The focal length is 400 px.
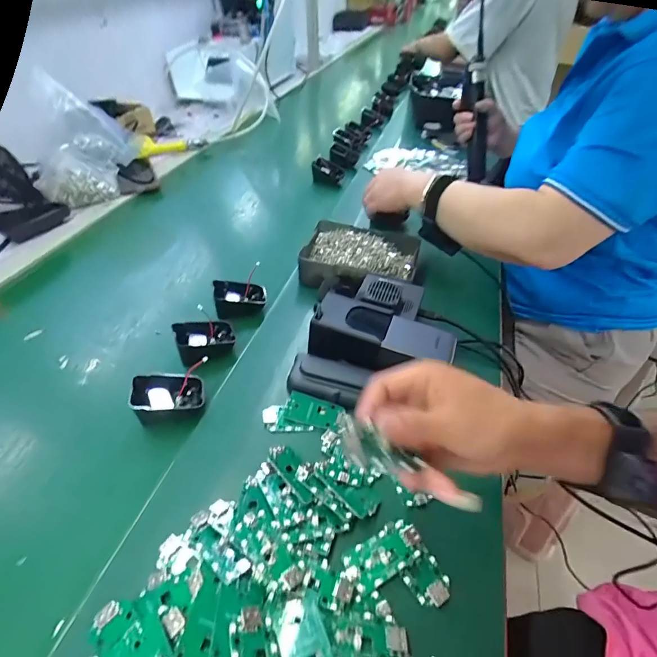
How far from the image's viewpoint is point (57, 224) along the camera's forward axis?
71.3 centimetres

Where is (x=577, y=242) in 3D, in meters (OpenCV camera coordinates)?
(0.295, -0.102, 0.469)

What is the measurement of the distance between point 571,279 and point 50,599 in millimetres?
777

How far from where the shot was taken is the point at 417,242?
609mm

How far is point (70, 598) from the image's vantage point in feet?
1.358

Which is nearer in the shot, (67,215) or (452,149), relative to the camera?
(67,215)

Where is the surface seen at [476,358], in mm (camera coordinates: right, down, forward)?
(177, 36, 475)

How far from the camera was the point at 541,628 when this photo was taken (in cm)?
41.6

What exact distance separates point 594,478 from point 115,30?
58.91 inches

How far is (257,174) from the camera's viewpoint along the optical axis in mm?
1212

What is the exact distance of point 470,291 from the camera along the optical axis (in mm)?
651

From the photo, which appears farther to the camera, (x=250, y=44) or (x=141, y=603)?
(x=250, y=44)

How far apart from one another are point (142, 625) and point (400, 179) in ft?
1.812

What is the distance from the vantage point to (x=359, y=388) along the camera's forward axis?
16.12 inches

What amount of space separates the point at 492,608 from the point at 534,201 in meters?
0.412

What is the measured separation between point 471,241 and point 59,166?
73.7cm

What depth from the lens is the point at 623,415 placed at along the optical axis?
12.13 inches

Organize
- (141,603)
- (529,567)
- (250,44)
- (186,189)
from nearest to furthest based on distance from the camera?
(141,603) < (529,567) < (186,189) < (250,44)

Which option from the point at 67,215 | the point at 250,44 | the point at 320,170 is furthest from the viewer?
the point at 250,44

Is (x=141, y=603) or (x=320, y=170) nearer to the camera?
(x=141, y=603)

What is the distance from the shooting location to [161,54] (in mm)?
1186

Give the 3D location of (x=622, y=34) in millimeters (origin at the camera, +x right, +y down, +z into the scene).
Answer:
(392, -392, 527)

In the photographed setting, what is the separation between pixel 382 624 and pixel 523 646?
0.233 m
